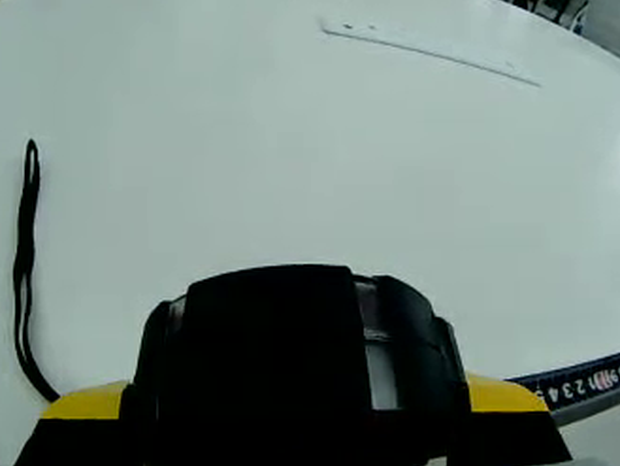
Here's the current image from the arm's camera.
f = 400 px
Prompt: I'd like to know the distance between point (413, 38) and point (34, 140). (in m)
Response: I get 0.368 m.

Prompt: For point (543, 297) and point (413, 38), which is farther from the camera?
Response: Point (413, 38) is further.

Prompt: When you look at this picture and think about how far things are from the camera, which would you say is nearer, point (161, 246) or point (34, 140)?
Response: Should be point (161, 246).

